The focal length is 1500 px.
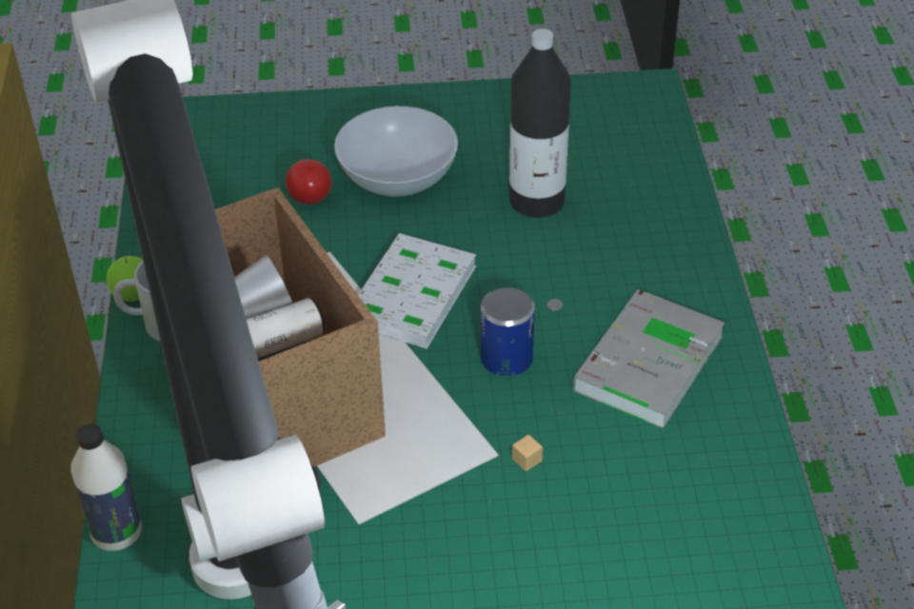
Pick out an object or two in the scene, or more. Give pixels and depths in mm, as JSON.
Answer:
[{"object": "bowl", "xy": [396, 149], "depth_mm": 2457}]

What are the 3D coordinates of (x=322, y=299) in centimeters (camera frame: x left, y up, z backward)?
(18.1, 0.7, -202.3)

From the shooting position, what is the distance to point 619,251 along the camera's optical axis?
2.290 metres

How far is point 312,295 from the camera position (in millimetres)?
2059

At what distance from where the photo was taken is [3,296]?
232.3 centimetres

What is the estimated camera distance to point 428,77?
412.9 centimetres

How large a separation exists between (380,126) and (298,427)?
69.5 cm

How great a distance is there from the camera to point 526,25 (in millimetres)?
4302

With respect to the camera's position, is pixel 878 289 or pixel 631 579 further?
pixel 878 289

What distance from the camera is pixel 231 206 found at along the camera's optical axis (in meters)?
2.038

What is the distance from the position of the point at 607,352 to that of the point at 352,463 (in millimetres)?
392

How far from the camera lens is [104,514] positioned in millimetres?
1851

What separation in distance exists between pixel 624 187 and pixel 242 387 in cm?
127.7

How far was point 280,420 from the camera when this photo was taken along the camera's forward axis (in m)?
1.901

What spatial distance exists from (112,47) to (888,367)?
7.932 ft

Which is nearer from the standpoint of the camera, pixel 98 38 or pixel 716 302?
pixel 98 38

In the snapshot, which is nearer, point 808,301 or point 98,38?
point 98,38

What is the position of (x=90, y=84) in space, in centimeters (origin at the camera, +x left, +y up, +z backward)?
(32.7, 19.7, -134.3)
